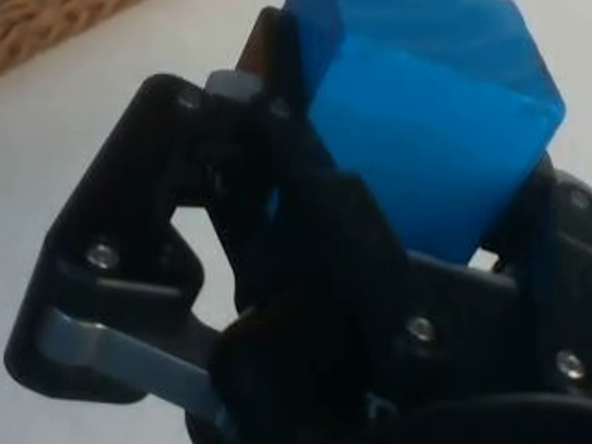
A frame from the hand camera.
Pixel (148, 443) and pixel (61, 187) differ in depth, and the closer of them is pixel (61, 187).
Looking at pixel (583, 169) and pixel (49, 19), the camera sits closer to pixel (49, 19).
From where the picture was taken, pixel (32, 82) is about 0.506 m away.
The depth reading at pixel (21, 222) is 0.540 m.
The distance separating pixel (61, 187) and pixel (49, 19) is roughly 0.120 m.
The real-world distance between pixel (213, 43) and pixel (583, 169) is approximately 0.205 m.
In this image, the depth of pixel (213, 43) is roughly 0.513 m.
